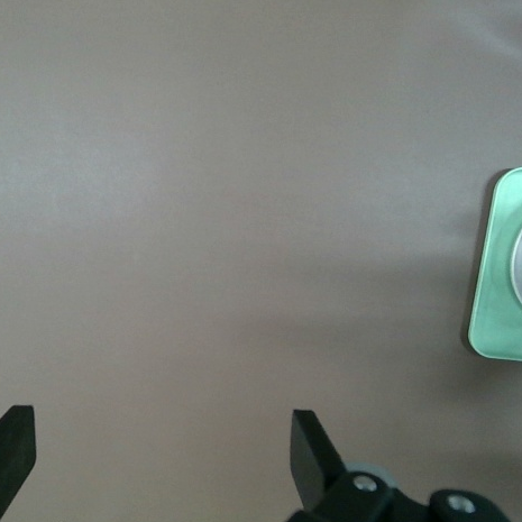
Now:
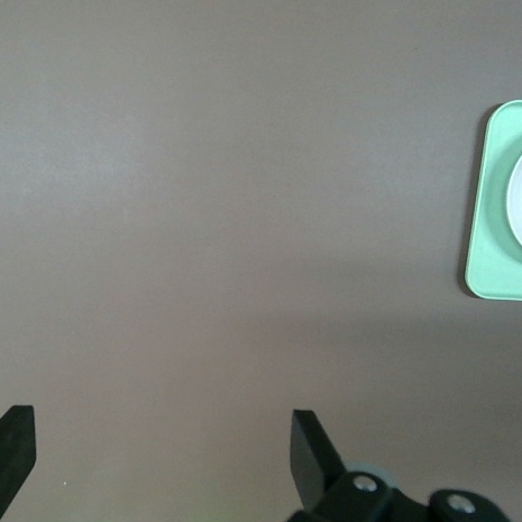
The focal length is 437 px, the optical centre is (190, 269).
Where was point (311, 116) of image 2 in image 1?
[325, 170]
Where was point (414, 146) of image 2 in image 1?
[424, 204]
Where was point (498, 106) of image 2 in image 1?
[506, 171]
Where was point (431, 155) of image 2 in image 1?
[440, 214]
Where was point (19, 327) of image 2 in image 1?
[26, 361]
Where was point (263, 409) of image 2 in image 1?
[263, 453]
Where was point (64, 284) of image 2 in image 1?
[73, 321]
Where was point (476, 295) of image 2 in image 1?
[478, 352]
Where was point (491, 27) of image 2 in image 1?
[501, 95]
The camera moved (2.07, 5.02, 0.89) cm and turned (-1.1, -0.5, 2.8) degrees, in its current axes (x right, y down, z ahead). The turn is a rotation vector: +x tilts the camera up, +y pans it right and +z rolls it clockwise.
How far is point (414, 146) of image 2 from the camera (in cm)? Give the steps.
Same point in image 1: (424, 204)
Lens distortion: small
Without the rotation = (424, 204) rotated by (1.1, 0.5, -2.8) degrees = (426, 184)
Shift in y = 184 - 146 = 38 px
Pixels from centre = 184 - 269 = -85 px
Depth = (focal length * move down - pixels from centre * move ahead) / shift = (437 * 5.02 - (-85) * 0.89) / 38 = (2193.74 - (-75.65)) / 38 = 2269.39 / 38 = 59.7 cm
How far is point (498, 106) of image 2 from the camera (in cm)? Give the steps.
Same point in image 1: (506, 171)
Lens distortion: small
Without the rotation = (506, 171) rotated by (1.1, 0.5, -2.8) degrees = (508, 146)
Shift in y = 146 - 106 = 40 px
Pixels from centre = 146 - 269 = -123 px
Depth = (focal length * move down - pixels from centre * move ahead) / shift = (437 * 5.02 - (-123) * 0.89) / 40 = (2193.74 - (-109.47)) / 40 = 2303.21 / 40 = 57.6 cm
